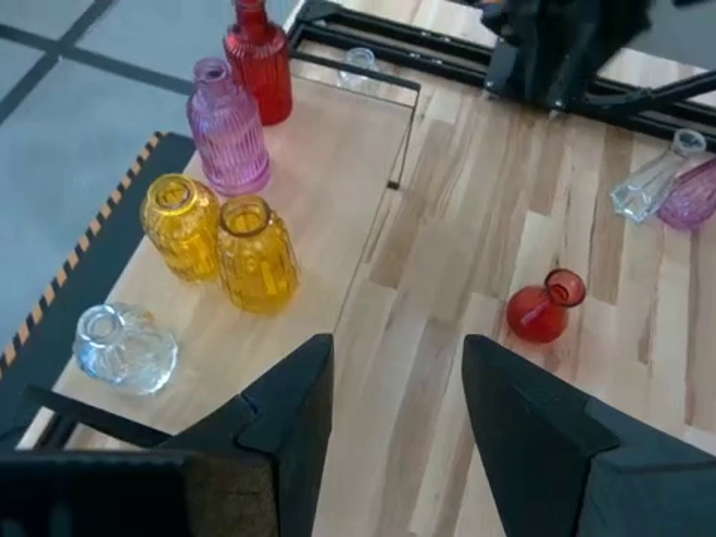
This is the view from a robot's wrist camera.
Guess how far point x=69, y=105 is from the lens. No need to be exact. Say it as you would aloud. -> one hundred seventy-nine centimetres
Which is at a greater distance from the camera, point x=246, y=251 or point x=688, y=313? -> point x=688, y=313
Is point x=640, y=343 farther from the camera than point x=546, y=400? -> yes
